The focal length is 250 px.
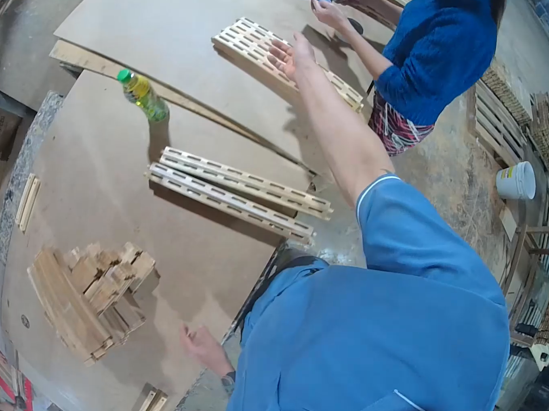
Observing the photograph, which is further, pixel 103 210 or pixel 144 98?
pixel 103 210

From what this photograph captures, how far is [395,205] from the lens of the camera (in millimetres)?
239

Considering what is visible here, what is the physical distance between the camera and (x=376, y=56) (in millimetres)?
490

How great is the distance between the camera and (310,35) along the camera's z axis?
0.65 metres

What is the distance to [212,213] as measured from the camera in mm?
595

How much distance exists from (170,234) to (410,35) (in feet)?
2.42

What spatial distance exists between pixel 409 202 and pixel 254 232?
1.391ft

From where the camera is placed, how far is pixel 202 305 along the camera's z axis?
574 millimetres

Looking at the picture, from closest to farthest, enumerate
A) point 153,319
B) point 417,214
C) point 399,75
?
point 417,214 < point 399,75 < point 153,319

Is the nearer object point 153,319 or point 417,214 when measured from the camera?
point 417,214

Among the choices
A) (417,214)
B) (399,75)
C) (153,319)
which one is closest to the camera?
(417,214)

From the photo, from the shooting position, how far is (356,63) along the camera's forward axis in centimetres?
65.1

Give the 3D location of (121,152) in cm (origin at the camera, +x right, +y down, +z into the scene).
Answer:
(-42.6, -15.0, 58.6)

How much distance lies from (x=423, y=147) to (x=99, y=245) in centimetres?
203.7

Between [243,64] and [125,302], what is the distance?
27.69 inches

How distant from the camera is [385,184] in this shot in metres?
0.26

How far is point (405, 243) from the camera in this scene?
21.8 centimetres

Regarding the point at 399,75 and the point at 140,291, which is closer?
the point at 399,75

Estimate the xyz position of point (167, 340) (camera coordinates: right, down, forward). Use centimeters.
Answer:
(-28.2, 37.4, 56.0)

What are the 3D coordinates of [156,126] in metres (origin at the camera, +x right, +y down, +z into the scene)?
(-0.314, -0.215, 0.588)

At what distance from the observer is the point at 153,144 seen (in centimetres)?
59.6

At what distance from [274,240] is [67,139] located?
0.72 metres

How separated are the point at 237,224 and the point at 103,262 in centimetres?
33.7
